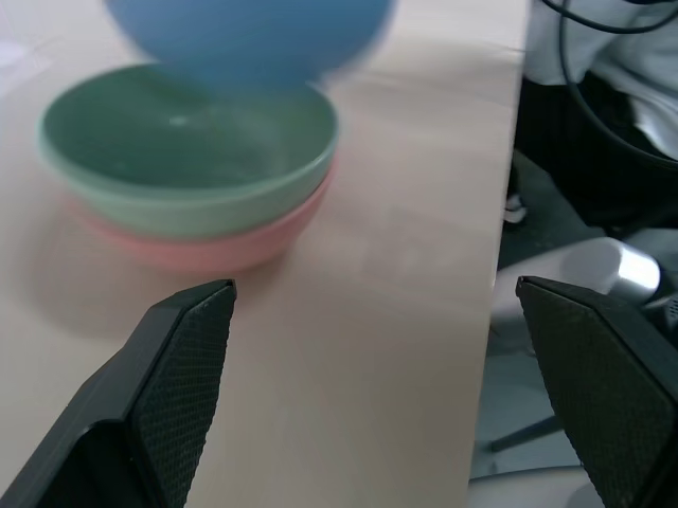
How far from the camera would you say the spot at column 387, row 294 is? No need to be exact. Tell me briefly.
About 23 centimeters from the camera.
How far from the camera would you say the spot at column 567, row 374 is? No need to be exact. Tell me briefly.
About 8 centimeters from the camera.
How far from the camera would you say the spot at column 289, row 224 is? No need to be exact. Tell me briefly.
About 21 centimeters from the camera.
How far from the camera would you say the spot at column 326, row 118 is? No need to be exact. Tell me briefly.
About 23 centimeters from the camera.
